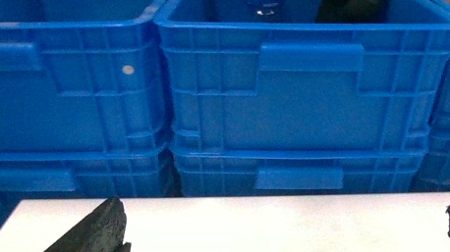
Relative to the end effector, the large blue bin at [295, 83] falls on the right.
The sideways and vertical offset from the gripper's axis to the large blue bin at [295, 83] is 0.03 m right and 0.11 m down.
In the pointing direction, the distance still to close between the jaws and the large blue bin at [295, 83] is 0.31 m.
